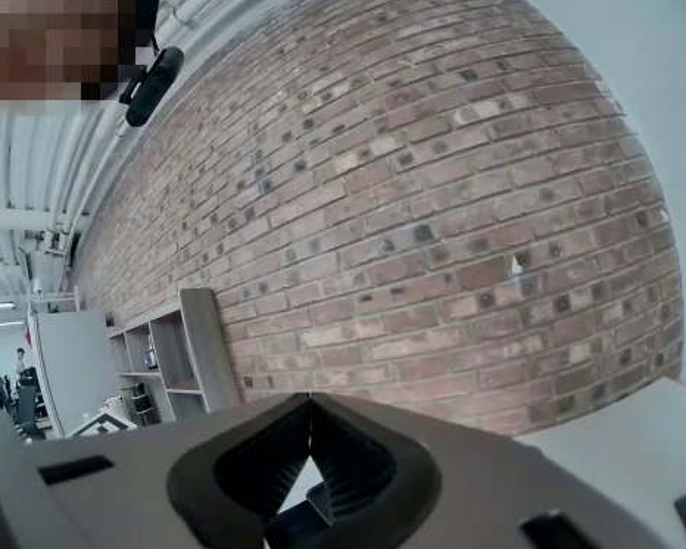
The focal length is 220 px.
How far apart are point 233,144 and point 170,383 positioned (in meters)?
0.916

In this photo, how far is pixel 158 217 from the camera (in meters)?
0.843

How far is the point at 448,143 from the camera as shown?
1.515 feet

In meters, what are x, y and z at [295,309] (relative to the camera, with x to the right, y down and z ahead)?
(-0.128, 0.096, 0.587)

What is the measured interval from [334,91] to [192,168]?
64.1 cm

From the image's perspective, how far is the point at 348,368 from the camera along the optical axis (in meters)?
0.537

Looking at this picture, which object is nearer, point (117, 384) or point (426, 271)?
point (426, 271)

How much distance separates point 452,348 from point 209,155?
1.007m

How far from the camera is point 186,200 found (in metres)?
0.760

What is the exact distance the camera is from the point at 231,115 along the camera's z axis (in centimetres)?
68.2

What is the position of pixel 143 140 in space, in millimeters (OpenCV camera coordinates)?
(-1226, -890, 964)

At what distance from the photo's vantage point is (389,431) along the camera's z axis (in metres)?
0.069

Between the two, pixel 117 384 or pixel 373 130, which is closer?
pixel 373 130

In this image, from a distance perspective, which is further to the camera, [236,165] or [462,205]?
[236,165]

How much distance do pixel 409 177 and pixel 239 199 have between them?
0.514m

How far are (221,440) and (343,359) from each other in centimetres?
51.5

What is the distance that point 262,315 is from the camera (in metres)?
0.624

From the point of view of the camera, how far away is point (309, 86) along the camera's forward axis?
0.575 metres

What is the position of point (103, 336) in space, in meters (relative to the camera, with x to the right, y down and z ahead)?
(-1.626, 0.417, 0.979)

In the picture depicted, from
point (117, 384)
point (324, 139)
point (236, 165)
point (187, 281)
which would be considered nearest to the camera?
point (324, 139)

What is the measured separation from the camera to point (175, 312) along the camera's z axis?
0.631m

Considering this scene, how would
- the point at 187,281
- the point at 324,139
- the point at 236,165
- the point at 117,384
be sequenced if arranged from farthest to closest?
the point at 117,384, the point at 187,281, the point at 236,165, the point at 324,139

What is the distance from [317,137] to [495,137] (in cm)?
44.3
